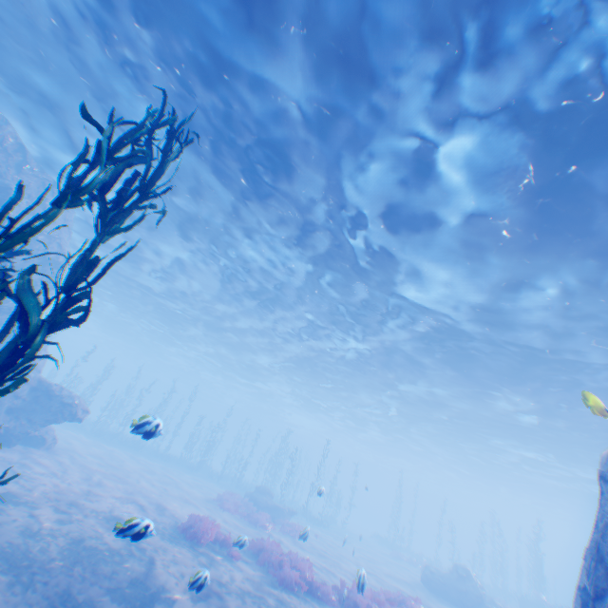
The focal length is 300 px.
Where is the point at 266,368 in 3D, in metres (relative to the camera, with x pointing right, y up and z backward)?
(-4.51, -7.70, -36.50)

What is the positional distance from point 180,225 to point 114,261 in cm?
1392

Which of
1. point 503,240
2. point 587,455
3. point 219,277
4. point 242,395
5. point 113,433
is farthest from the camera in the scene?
point 242,395

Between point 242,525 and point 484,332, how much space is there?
17.1 meters

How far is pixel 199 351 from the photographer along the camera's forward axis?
1613 inches

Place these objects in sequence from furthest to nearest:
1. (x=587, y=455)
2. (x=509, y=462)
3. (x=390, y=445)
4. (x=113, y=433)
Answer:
1. (x=390, y=445)
2. (x=509, y=462)
3. (x=113, y=433)
4. (x=587, y=455)

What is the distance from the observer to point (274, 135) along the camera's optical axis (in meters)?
10.5

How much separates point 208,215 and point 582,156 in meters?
14.3

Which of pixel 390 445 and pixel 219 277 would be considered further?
pixel 390 445

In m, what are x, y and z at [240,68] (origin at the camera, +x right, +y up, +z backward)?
(-1.88, 7.02, -9.07)

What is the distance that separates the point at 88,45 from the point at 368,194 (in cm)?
1058

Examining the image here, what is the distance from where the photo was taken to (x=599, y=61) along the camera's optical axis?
6.47 metres

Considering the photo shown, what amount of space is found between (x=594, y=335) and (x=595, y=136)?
9.71m

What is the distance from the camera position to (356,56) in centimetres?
785

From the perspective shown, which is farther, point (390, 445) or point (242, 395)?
point (242, 395)

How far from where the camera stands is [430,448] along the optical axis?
4256 centimetres

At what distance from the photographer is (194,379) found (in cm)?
6378

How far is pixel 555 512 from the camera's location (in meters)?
50.5

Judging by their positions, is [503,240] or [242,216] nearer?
[503,240]

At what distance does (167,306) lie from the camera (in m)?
29.8

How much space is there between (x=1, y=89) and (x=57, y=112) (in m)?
2.61

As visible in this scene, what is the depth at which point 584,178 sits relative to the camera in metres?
8.39

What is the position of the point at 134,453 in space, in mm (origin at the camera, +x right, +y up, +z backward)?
(-15802, -13943, -28328)
